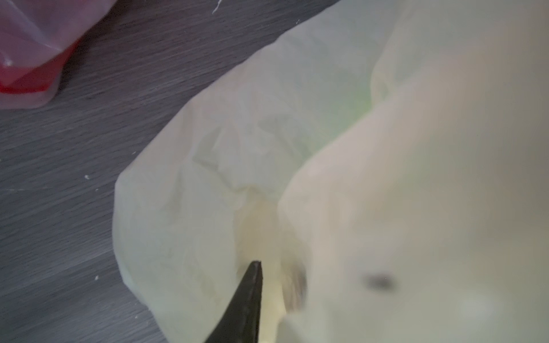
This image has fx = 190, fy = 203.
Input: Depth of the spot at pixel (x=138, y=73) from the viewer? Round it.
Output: about 14 centimeters
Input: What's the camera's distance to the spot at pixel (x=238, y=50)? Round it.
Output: about 15 centimeters
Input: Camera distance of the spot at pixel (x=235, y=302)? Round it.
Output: about 7 centimeters
